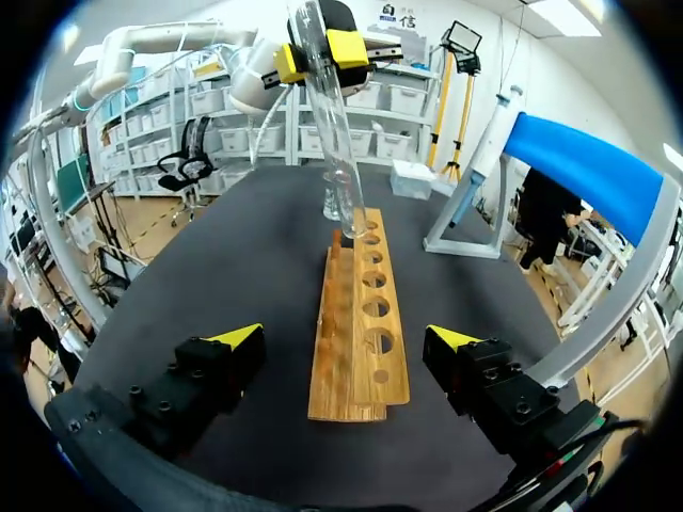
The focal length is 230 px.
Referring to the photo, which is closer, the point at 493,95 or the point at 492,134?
the point at 492,134

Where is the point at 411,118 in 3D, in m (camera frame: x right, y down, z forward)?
(0.524, -1.047, 1.539)

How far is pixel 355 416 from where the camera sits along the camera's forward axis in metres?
0.15

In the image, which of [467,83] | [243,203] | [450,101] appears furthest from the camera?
[450,101]

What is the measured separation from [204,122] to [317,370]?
204.6cm

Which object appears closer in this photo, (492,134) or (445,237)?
(492,134)

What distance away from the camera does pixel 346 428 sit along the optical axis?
152 mm

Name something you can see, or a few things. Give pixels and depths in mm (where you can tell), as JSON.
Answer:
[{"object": "rack", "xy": [358, 309], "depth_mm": 163}, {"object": "tube", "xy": [333, 140]}]

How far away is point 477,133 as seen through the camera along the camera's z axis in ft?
6.20

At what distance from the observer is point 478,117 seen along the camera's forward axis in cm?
178.4

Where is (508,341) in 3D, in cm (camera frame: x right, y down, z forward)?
(21.5, 12.3, 22.3)

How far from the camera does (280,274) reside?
0.30 m

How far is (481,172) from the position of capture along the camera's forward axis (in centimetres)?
23.9

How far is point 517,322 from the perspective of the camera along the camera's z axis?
24.7cm

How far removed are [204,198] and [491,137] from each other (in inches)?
104.40

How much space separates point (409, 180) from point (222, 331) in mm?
517

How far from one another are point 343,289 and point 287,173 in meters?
0.51

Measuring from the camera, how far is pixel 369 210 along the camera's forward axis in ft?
0.96
